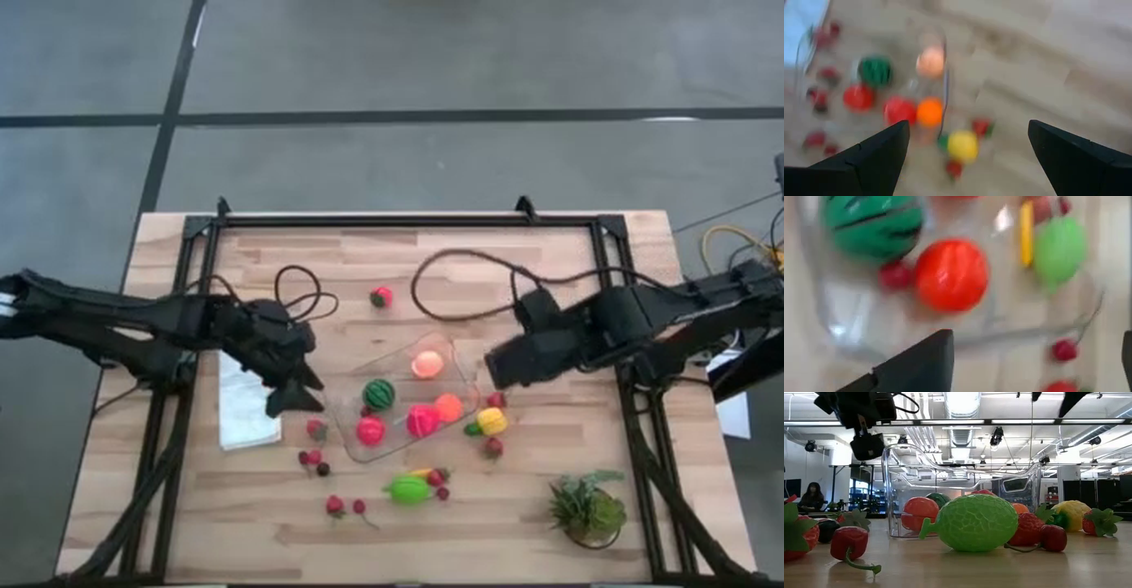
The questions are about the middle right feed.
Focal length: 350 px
Input: How far forward must the end effector still travel before its fingertips come level with the melon at <872, 210> (inches)?
Output: approximately 4.0 inches
Input: Does reaching the melon at <872, 210> mean moving the hand left or right?
Output: left
